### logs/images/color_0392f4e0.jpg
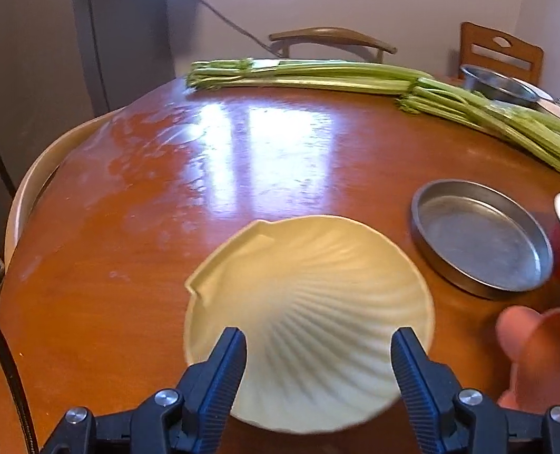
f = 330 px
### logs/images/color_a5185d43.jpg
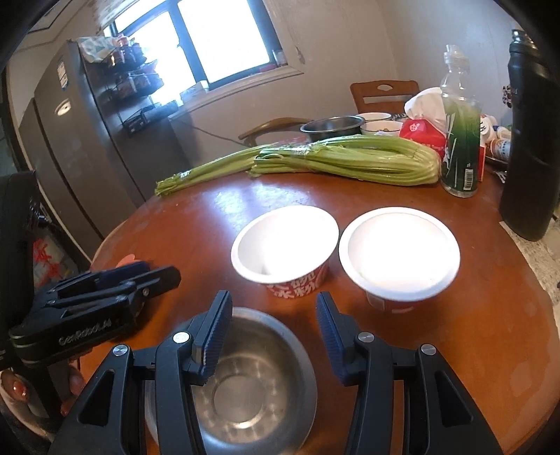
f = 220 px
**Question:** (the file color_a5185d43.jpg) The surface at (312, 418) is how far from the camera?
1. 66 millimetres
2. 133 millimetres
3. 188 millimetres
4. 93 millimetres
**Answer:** 4.

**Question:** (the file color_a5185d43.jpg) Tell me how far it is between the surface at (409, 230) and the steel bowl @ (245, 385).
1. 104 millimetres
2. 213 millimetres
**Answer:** 2.

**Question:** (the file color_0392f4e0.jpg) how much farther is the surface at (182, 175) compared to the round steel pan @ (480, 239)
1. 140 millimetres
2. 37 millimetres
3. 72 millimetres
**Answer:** 3.

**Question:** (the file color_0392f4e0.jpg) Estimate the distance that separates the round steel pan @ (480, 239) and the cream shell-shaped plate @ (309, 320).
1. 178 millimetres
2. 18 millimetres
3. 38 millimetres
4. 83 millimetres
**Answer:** 1.

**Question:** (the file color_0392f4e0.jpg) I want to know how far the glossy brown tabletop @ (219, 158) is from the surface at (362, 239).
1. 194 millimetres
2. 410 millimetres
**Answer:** 1.

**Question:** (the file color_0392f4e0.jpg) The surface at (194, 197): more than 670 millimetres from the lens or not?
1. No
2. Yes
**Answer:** 1.

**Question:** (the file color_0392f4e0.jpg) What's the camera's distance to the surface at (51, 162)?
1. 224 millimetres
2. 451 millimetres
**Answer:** 2.

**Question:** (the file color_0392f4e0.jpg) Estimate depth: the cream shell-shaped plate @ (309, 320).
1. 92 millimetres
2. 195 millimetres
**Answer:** 2.

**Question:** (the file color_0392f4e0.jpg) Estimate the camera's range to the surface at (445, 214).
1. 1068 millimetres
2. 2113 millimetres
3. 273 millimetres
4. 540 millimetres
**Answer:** 3.

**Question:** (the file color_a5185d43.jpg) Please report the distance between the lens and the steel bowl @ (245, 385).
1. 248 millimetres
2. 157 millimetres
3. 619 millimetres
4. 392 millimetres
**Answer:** 2.

